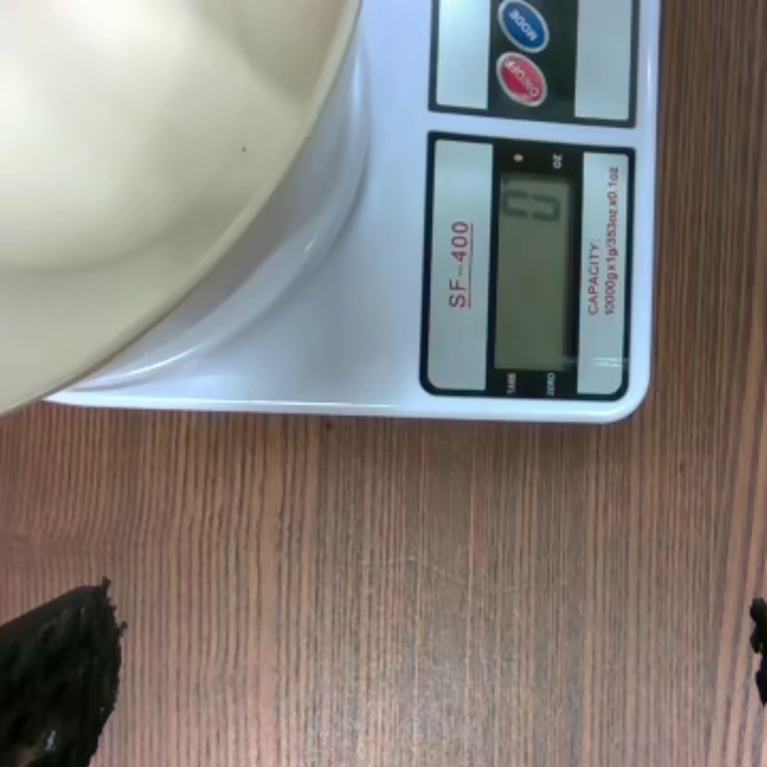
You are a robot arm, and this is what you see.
1. How far is the white scale at (437,288) displaced vertically from the end effector's aim, in the end effector frame?
0.016 m up
2. what's the side-to-side gap from the fingers to the white scale at (437,288)
0.004 m left
